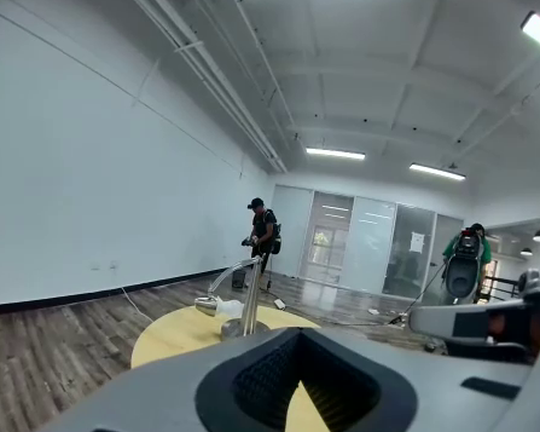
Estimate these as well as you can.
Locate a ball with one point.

not in frame

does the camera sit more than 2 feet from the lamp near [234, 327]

no

